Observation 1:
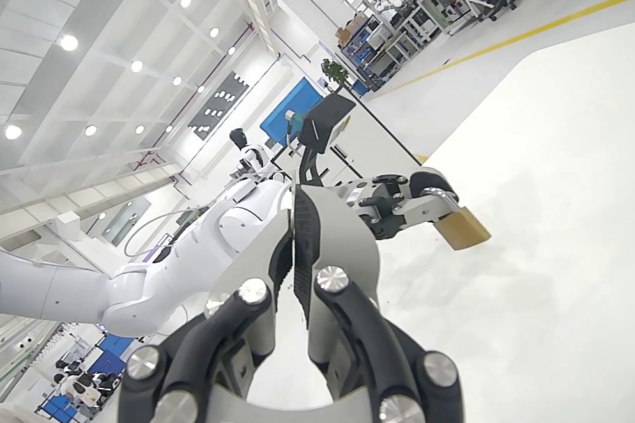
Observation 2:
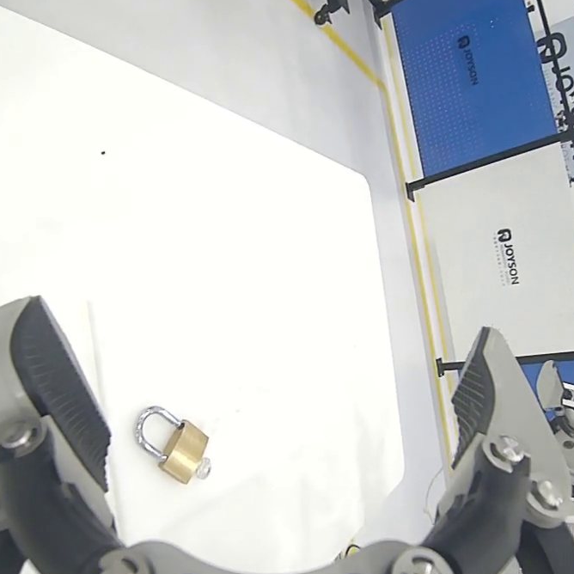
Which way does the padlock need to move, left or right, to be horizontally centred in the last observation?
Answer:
Right.
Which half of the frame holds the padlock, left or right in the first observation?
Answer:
Right.
